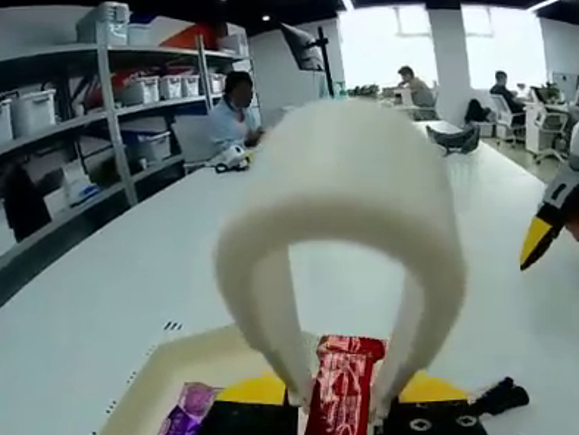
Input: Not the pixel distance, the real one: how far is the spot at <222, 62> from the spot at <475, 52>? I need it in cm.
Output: roughly 416.8 centimetres
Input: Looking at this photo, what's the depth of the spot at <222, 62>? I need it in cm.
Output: Roughly 388.6 centimetres from the viewpoint.
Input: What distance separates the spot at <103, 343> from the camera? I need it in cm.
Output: 31.6 centimetres or so.
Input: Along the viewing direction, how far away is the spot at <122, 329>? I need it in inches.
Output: Depth: 13.3 inches.
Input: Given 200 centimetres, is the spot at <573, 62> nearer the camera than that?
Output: No
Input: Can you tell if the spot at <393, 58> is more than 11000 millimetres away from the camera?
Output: No
